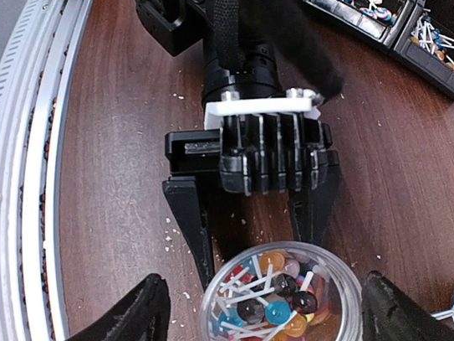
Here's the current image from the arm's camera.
side shift to align with the jar at (283, 291) - Right: 1.1 cm
Wrist image vertical direction from the gripper axis for the jar at (283, 291) - Down
the jar at (283, 291) distance from viewpoint - 13.7 cm
